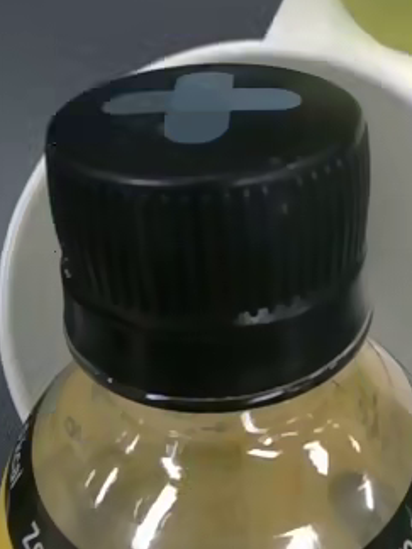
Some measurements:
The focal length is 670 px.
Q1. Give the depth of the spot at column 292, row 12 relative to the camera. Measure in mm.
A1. 508 mm

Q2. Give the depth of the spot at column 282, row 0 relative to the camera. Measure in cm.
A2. 51.3 cm

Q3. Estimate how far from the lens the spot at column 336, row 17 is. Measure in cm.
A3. 50.5 cm

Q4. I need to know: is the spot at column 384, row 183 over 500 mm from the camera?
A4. No

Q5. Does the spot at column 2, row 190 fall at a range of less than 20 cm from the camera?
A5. No

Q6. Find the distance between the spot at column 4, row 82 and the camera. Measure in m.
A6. 0.531 m

